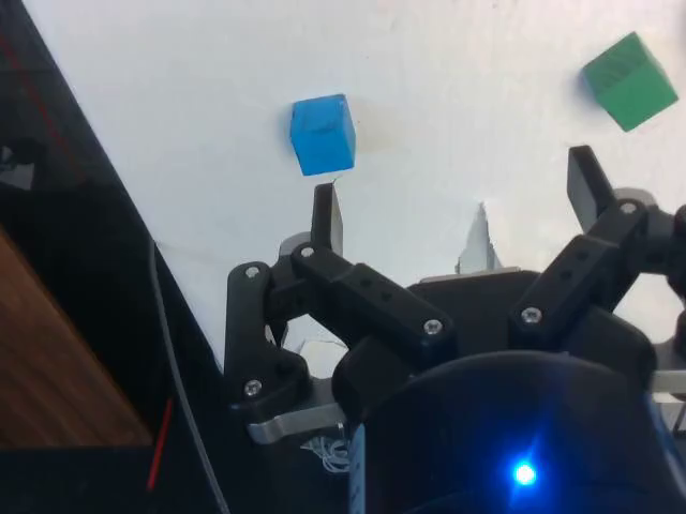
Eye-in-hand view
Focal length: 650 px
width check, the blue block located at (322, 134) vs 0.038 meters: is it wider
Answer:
Yes.
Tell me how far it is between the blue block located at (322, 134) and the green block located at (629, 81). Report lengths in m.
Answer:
0.251 meters.
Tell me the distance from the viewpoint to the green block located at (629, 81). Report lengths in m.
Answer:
0.517 meters.
